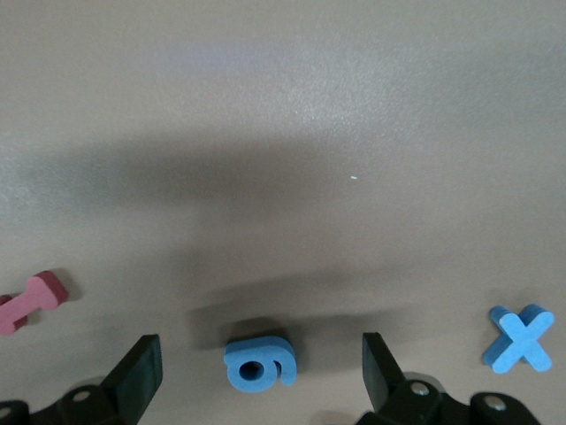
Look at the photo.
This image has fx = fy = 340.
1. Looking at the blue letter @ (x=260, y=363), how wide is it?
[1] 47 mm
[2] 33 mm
[2] 33 mm
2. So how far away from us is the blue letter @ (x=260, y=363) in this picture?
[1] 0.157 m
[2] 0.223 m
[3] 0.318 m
[1] 0.157 m
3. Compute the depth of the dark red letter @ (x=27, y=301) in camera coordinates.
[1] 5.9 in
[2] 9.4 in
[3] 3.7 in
[1] 5.9 in
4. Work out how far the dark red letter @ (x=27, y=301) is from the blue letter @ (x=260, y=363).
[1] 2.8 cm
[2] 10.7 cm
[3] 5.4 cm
[2] 10.7 cm
